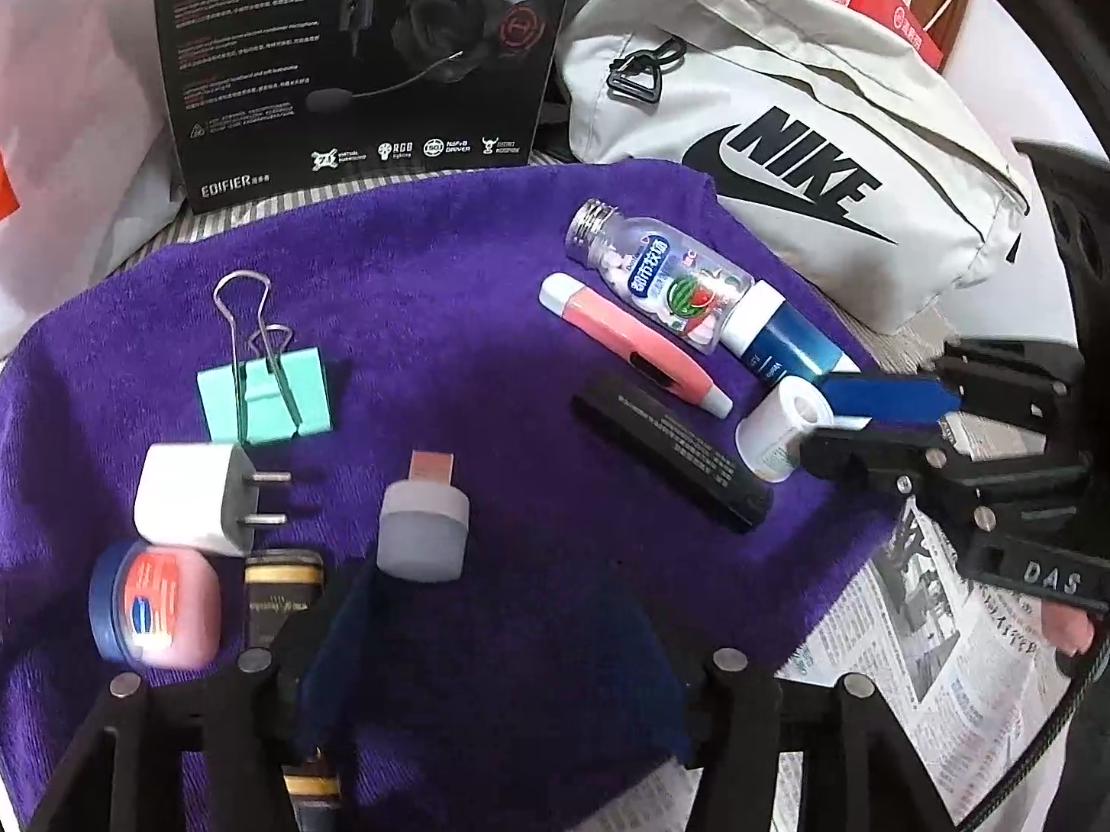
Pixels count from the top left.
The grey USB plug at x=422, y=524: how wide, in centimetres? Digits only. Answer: 2.3
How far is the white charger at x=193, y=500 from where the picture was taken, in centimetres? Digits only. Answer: 10.0
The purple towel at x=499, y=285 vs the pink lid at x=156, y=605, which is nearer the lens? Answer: pink lid
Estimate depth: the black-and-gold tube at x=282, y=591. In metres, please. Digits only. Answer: 0.108
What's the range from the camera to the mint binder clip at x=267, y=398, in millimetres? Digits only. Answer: 132
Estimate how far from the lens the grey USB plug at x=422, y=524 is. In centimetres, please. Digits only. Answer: 11.2
